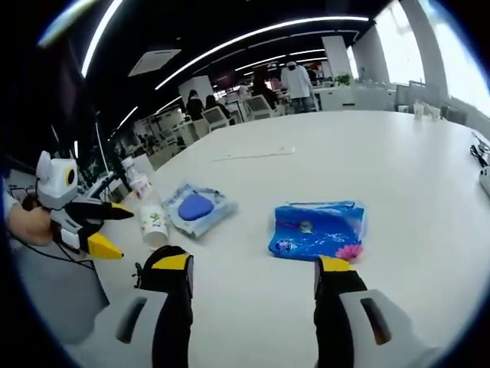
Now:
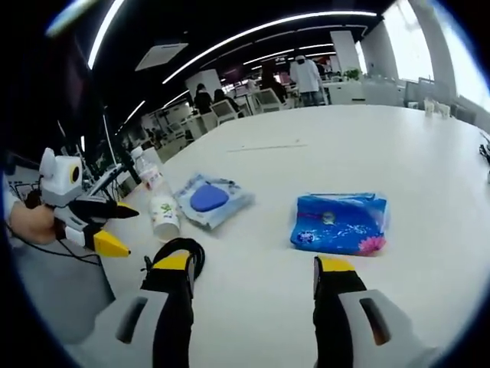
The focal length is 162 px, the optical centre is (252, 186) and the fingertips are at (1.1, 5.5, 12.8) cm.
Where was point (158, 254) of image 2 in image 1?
[148, 260]
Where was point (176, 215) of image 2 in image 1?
[164, 223]
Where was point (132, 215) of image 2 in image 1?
[127, 216]
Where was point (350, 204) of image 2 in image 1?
[327, 213]
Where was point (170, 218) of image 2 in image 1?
[158, 226]
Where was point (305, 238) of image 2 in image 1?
[283, 246]
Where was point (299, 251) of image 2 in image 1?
[277, 258]
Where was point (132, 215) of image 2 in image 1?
[127, 217]
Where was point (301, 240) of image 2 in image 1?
[279, 248]
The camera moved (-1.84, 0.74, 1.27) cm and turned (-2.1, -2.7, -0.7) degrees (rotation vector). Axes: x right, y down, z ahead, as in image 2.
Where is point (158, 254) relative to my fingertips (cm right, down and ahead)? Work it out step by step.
Match in image 1: (148, 260)
Lens distortion: too large to triangulate
Depth by eye ≈ 24.0 cm
Right of the camera ≈ -17.0 cm
Down from the camera ≈ 12.3 cm
Offset = (right, down, depth) − fingertips = (-17.0, 12.3, 24.0) − (1.1, 5.5, 12.8) = (-18.1, 6.8, 11.2) cm
If I closed now, would that point be between the fingertips? no
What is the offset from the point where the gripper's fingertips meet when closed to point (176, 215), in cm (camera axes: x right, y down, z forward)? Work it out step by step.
Match in image 1: (164, 223)
Lens distortion: too large to triangulate
Depth by eye ≈ 29.8 cm
Right of the camera ≈ -15.3 cm
Down from the camera ≈ 5.8 cm
Offset = (right, down, depth) − fingertips = (-15.3, 5.8, 29.8) − (1.1, 5.5, 12.8) = (-16.4, 0.3, 17.0) cm
If I closed now, would that point be between the fingertips? no
